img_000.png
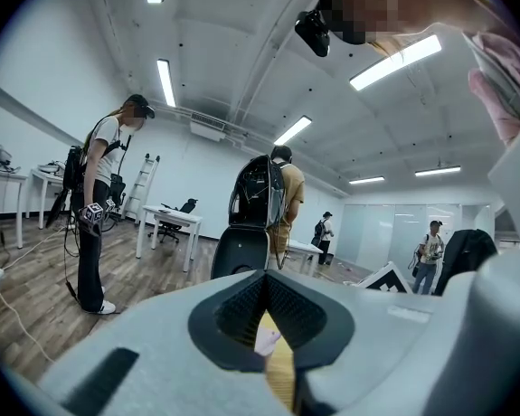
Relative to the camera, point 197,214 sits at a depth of 3.52 metres.
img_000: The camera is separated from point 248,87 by 2.26 metres.
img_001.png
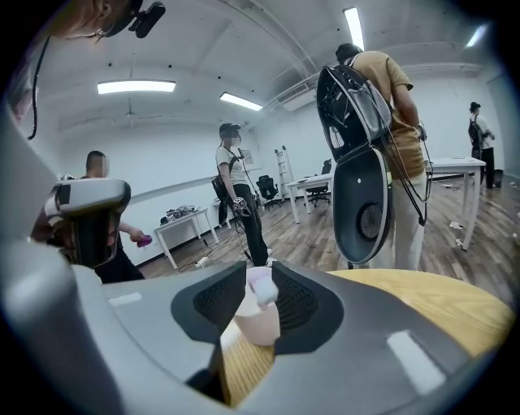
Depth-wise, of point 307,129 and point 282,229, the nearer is point 282,229.
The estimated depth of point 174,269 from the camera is 1.68 metres.
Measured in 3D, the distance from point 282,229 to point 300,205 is 1.34 metres.
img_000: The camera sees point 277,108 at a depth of 2.75 metres.
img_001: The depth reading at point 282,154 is 3.91 metres.
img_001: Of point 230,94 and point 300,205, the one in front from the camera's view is point 230,94.
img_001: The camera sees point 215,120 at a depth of 3.05 metres.
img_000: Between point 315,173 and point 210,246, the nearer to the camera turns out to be point 210,246.
